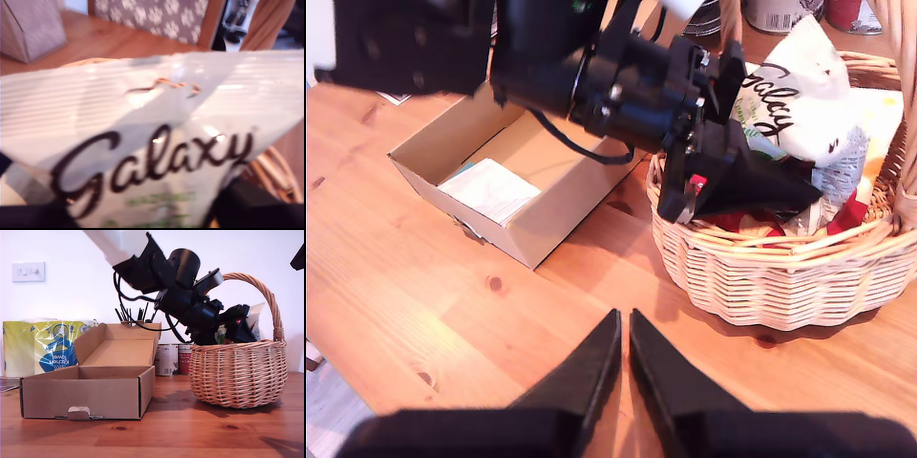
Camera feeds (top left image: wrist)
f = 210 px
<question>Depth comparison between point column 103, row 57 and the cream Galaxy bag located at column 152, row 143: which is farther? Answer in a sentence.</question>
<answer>Between point column 103, row 57 and the cream Galaxy bag located at column 152, row 143, the more distant from the lens is point column 103, row 57.</answer>
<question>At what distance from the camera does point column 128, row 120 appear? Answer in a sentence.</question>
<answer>Along the camera's viewing axis, point column 128, row 120 is 2.9 in out.</answer>
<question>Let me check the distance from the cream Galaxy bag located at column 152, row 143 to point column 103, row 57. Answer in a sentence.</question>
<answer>The distance separating the cream Galaxy bag located at column 152, row 143 and point column 103, row 57 is roughly 14.8 in.</answer>
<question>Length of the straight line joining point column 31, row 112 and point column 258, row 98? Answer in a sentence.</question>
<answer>Point column 31, row 112 and point column 258, row 98 are 3.0 in apart.</answer>
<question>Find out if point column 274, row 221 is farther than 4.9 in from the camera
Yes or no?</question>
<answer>no</answer>
